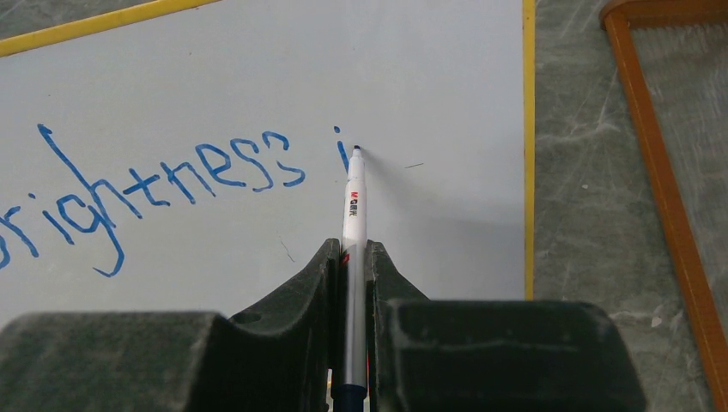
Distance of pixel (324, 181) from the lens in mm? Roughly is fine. 208
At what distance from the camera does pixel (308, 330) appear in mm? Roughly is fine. 77
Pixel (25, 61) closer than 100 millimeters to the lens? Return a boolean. false
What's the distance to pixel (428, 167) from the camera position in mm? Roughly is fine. 212
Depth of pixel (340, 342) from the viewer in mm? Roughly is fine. 107
